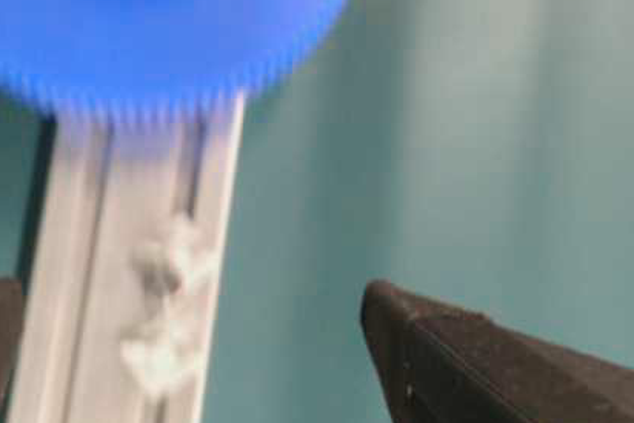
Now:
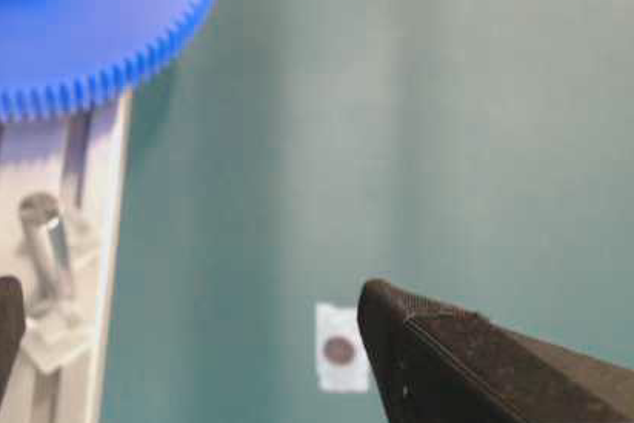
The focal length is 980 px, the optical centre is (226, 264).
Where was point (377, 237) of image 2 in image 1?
[492, 249]
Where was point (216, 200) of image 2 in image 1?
[328, 196]
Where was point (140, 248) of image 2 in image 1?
[248, 246]
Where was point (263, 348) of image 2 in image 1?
[365, 362]
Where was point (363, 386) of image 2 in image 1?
hidden
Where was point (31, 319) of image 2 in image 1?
[141, 342]
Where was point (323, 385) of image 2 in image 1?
hidden
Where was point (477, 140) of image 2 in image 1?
[612, 141]
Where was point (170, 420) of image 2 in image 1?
out of view
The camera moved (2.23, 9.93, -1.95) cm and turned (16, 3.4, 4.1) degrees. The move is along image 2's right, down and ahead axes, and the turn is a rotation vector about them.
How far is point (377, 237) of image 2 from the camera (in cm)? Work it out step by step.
In image 1: (492, 249)
Lens distortion: small
With the camera's turn undone = (492, 249) rotated by (-16, -3.4, -4.1) degrees = (446, 509)
Parallax in y = 509 - 237 = 272 px
Pixels from centre = 509 - 264 = 245 px
Depth = (focal length × move down - pixels from centre × move ahead) / parallax = (980 × 9.93 - 245 × (-1.95)) / 272 = (9731.4 - (-477.75)) / 272 = 10209.15 / 272 = 37.5 cm
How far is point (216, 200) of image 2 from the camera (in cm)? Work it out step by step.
In image 1: (328, 196)
Lens distortion: small
With the camera's turn undone = (328, 196) rotated by (-16, -3.4, -4.1) degrees = (275, 467)
Parallax in y = 467 - 200 = 267 px
Pixels from centre = 467 - 264 = 203 px
Depth = (focal length × move down - pixels from centre × move ahead) / parallax = (980 × 9.93 - 203 × (-1.95)) / 267 = (9731.4 - (-395.85)) / 267 = 10127.25 / 267 = 37.9 cm
